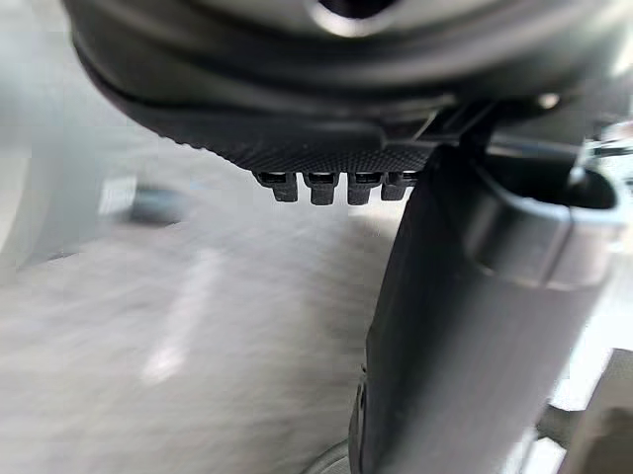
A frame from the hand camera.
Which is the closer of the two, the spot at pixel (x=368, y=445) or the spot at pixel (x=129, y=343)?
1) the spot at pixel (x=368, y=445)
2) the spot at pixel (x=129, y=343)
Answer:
1
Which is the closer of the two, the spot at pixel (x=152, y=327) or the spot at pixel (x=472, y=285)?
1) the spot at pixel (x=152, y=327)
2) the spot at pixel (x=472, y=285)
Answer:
2
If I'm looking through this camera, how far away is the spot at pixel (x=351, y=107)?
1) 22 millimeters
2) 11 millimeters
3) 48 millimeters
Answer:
3
